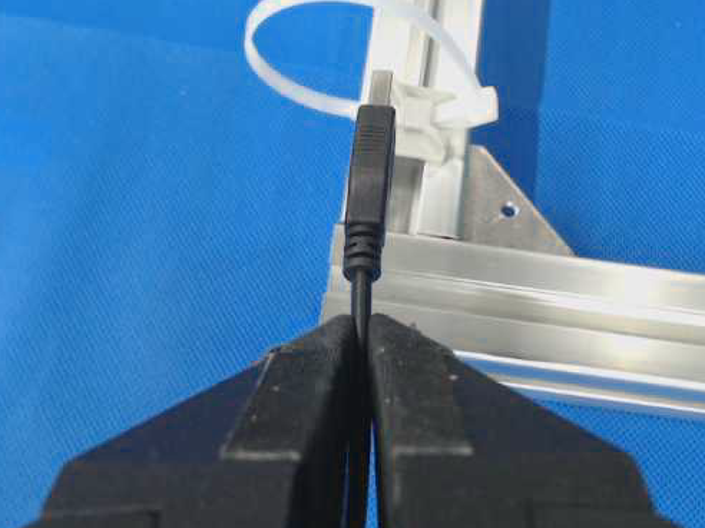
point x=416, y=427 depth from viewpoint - 3.6 inches
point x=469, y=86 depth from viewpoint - 8.6 inches
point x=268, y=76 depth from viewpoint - 8.4 inches
